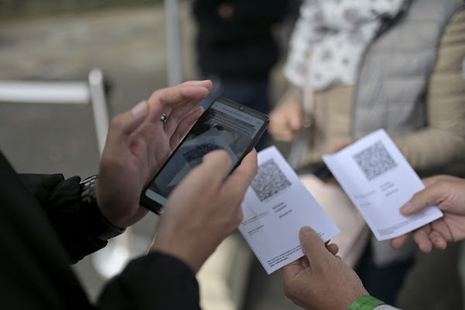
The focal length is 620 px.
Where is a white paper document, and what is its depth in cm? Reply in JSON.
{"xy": [280, 213], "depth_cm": 71.7}
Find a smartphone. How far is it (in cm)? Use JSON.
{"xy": [204, 140], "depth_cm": 67.4}
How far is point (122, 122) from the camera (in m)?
0.635
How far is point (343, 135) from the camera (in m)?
0.977
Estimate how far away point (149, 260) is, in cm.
54.7
